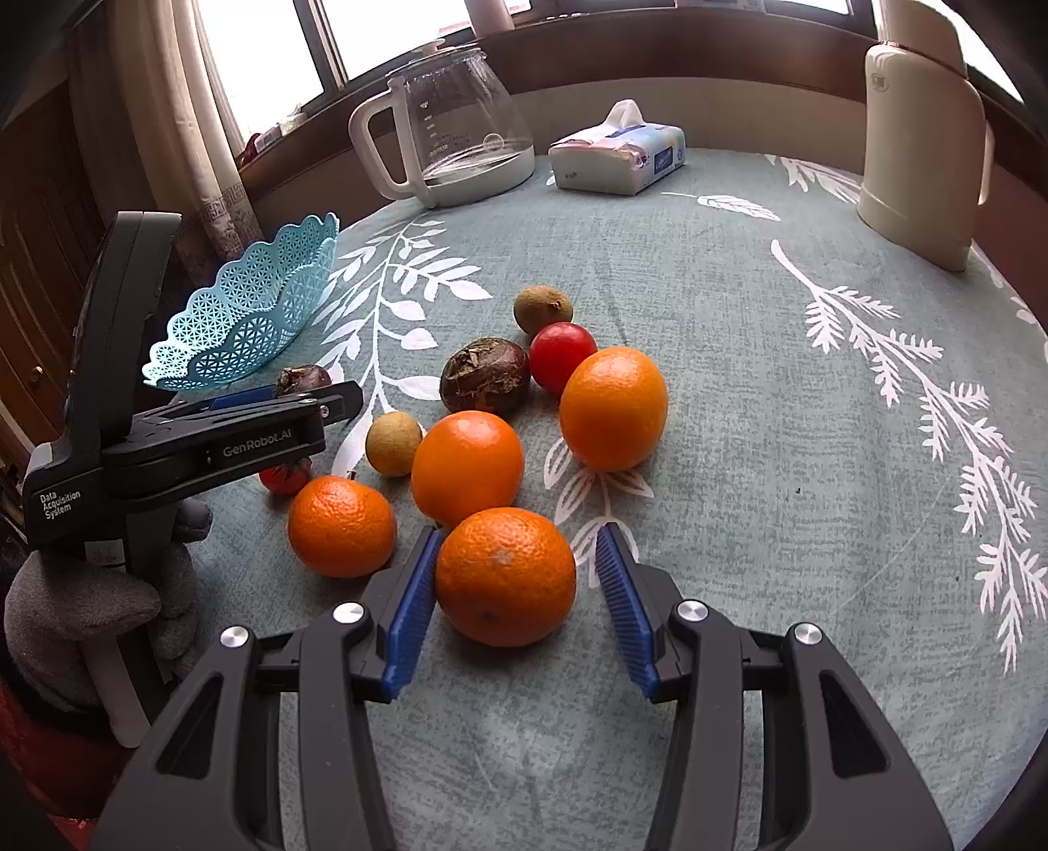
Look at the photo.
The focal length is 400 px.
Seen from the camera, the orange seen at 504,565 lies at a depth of 94 millimeters.
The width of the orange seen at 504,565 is 37 millimeters.
